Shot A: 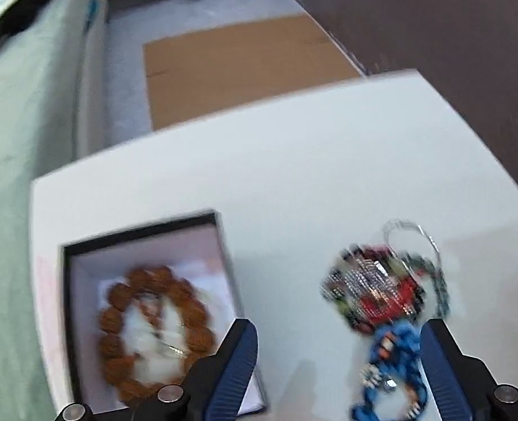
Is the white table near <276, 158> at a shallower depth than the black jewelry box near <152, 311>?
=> No
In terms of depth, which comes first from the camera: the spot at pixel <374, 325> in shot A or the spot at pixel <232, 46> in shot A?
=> spot at pixel <374, 325> in shot A
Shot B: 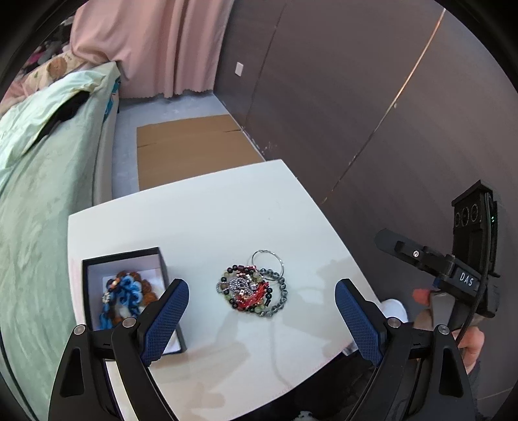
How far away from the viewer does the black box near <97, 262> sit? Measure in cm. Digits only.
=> 17.1
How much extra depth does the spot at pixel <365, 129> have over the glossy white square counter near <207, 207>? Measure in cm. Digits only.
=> 22.8
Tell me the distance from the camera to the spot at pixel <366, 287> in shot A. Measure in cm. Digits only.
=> 22.6
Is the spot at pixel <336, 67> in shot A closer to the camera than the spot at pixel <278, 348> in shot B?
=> No
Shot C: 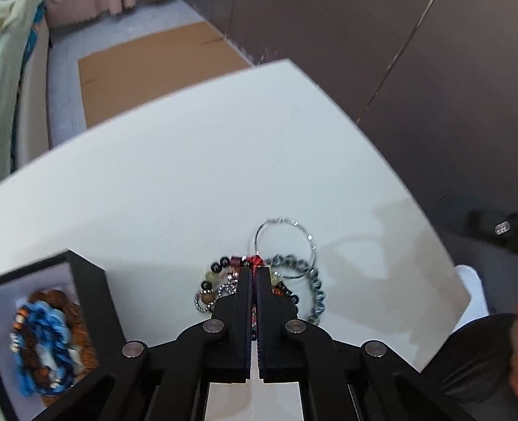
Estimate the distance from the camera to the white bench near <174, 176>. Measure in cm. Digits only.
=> 21.0
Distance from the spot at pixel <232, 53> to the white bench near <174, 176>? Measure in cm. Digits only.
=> 99.7
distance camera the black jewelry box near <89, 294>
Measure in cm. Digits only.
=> 12.5
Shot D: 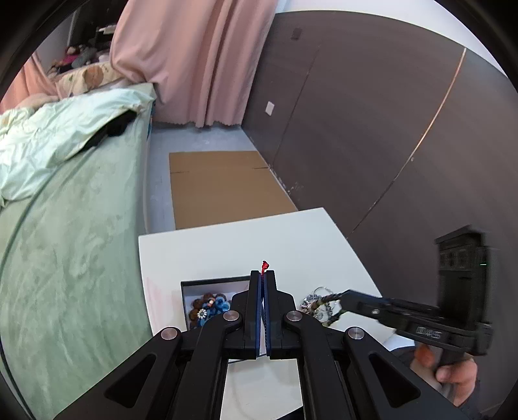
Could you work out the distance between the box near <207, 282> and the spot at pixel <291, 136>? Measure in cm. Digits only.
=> 110.1
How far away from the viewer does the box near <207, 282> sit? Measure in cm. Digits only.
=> 26.1
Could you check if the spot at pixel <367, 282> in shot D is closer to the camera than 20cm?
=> No
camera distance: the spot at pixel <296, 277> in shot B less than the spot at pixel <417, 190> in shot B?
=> Yes
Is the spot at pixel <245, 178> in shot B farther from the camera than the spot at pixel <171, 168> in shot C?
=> Yes
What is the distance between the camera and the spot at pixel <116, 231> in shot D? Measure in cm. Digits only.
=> 31.6
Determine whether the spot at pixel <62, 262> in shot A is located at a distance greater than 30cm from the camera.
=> No
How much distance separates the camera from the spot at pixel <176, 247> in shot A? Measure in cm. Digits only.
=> 22.2
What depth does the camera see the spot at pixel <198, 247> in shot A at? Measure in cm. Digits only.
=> 22.7
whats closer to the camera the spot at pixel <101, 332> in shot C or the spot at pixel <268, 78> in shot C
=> spot at pixel <101, 332> in shot C
